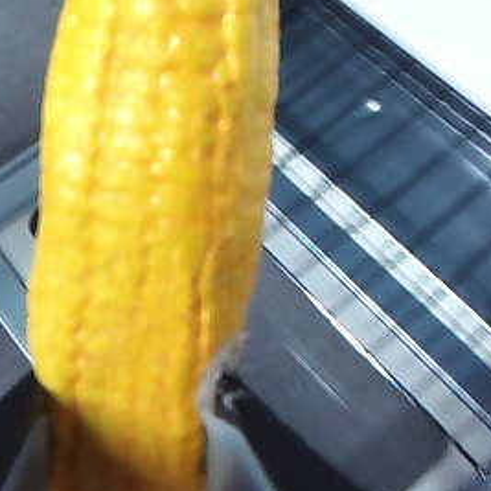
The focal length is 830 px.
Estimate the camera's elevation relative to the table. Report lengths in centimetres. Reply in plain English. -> The camera is at 41.8 cm.
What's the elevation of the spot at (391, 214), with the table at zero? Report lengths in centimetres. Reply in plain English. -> It's 0.0 cm up.
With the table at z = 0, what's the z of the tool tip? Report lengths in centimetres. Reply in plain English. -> I'd estimate 28.7 cm.
